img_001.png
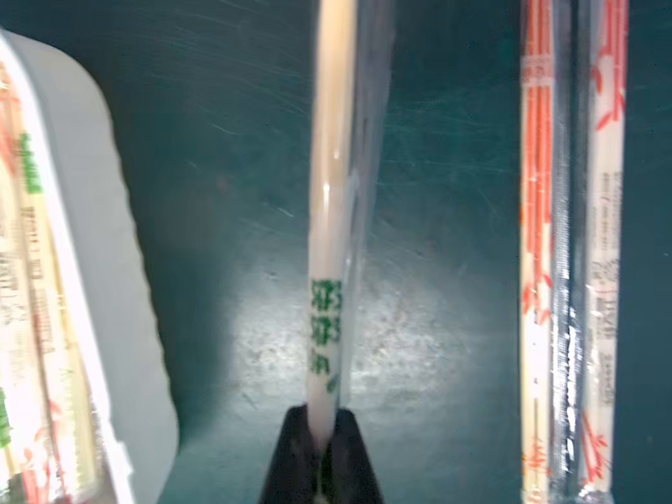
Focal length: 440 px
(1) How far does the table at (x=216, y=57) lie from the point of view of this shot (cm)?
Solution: 19.2 cm
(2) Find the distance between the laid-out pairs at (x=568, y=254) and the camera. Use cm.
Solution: 20.5 cm
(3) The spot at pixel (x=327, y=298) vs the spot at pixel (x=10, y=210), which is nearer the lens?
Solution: The spot at pixel (x=327, y=298)
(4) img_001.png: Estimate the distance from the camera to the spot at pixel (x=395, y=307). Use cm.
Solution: 21.6 cm
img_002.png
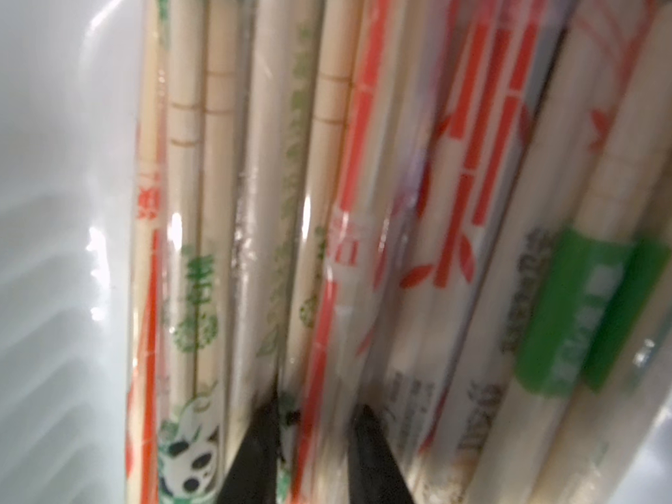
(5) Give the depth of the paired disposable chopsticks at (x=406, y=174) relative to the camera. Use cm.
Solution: 7.1 cm
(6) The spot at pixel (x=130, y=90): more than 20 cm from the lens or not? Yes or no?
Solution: No
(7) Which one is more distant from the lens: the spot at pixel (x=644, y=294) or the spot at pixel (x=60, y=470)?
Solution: The spot at pixel (x=60, y=470)
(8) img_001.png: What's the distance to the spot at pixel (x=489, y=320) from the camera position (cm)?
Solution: 21.5 cm
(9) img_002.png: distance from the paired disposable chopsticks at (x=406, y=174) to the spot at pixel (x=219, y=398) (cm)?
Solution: 5.1 cm
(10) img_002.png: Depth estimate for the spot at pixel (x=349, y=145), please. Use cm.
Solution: 6.8 cm
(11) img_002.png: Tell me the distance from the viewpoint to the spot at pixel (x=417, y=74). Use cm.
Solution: 6.4 cm
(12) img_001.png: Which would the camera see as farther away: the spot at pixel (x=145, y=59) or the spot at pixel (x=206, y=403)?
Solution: The spot at pixel (x=206, y=403)
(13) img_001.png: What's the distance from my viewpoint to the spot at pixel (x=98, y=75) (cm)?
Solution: 19.6 cm
